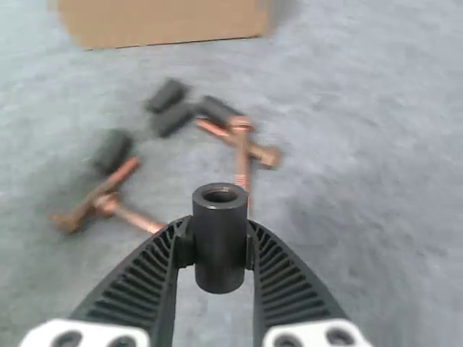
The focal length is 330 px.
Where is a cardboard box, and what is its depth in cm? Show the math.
Location: (97, 23)
Endpoints: (64, 24), (267, 24)
Span in the image = 267 - 64 = 203 px
Actual span ≈ 18.0 cm
Depth = focal length × actual span / span in the image = 330 × 18.0 / 203 = 29.3 cm
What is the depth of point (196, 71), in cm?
30.5
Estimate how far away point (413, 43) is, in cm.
30.7
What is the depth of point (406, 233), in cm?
22.9
